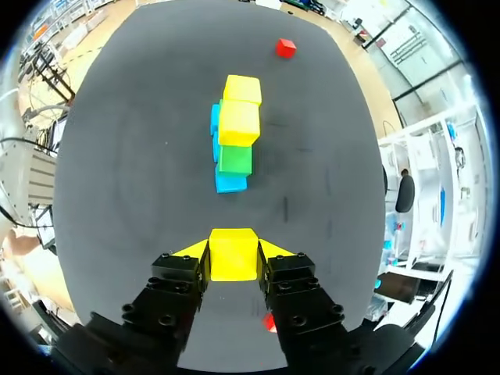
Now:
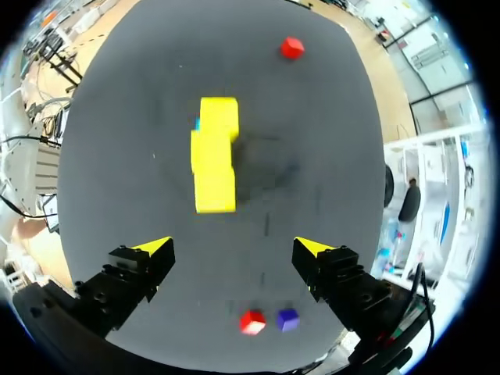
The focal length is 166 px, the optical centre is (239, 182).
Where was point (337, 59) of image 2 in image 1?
[325, 60]
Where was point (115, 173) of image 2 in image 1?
[120, 167]
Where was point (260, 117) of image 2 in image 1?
[267, 109]
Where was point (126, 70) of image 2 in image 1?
[131, 69]
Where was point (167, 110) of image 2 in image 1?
[177, 103]
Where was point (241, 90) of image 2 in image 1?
hidden
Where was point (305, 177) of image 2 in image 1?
[313, 163]
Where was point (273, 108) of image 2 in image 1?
[276, 101]
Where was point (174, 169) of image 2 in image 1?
[187, 159]
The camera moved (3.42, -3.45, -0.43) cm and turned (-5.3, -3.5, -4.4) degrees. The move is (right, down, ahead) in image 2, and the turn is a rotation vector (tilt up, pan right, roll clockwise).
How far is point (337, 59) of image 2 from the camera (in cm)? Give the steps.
Match in image 1: (325, 60)
Lens distortion: too large to triangulate
Depth ≈ 25.3 cm
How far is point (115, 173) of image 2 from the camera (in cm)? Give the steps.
Match in image 1: (120, 167)
Lens distortion: too large to triangulate
Depth ≈ 18.6 cm
